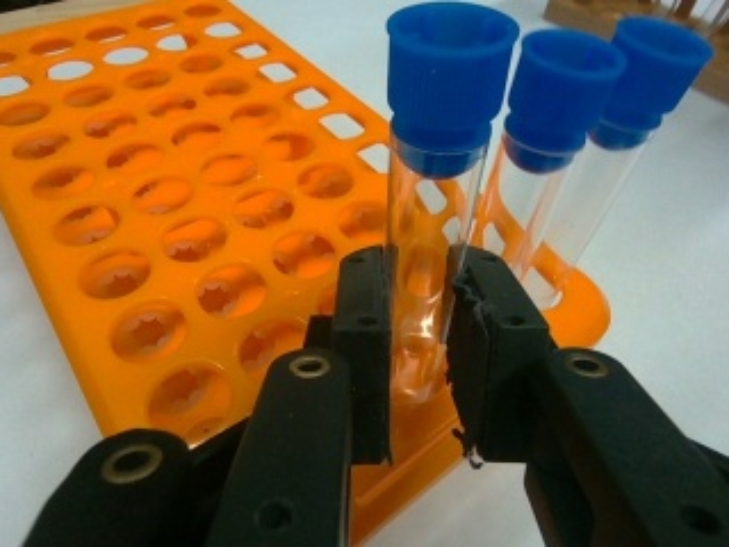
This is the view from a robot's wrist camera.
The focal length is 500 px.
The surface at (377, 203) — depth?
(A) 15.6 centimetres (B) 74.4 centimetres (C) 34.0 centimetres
A
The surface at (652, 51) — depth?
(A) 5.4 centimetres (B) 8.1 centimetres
B
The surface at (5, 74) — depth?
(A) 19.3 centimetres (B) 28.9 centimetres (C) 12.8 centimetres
A
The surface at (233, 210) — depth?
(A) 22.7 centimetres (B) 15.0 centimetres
B
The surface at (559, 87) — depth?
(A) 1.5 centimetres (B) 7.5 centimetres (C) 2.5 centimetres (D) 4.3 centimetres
B
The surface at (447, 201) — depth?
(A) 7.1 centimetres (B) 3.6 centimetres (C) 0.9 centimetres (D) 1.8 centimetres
A
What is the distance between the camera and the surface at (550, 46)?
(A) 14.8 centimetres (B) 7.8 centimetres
B
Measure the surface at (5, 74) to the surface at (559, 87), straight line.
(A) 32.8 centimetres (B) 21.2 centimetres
B
